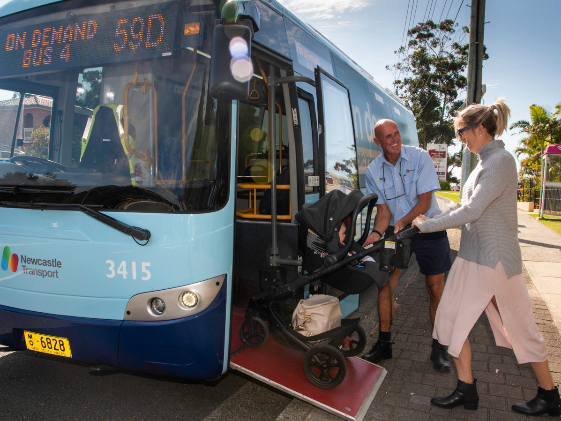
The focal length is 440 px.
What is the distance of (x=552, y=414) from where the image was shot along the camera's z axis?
295 cm

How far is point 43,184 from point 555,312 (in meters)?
5.55

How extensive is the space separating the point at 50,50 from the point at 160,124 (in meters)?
1.08

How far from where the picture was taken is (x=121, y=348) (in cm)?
279

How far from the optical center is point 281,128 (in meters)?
4.44

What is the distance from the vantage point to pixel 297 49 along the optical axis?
443cm

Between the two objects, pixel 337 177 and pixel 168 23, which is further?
pixel 337 177

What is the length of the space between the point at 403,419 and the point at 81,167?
2.73 m

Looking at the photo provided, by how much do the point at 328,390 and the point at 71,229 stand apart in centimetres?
209

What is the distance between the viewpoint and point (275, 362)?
353 centimetres

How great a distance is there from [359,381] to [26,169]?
285cm

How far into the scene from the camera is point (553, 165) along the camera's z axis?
1852cm

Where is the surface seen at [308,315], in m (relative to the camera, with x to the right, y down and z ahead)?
(0.23, 0.84, 3.56)

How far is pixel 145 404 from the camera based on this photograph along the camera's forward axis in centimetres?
322

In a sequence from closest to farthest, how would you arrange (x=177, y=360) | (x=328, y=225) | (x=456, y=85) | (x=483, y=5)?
1. (x=177, y=360)
2. (x=328, y=225)
3. (x=483, y=5)
4. (x=456, y=85)

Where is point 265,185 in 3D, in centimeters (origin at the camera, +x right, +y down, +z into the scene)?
(-14, -24, 427)

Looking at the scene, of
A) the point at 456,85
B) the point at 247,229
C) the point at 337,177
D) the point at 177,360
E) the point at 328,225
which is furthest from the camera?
the point at 456,85

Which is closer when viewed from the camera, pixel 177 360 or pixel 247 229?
pixel 177 360

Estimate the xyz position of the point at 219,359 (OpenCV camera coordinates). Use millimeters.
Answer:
(-403, 982, 2904)

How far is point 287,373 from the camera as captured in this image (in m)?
3.37

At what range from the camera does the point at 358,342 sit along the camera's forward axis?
3.67m

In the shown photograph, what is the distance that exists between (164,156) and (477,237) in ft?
7.18
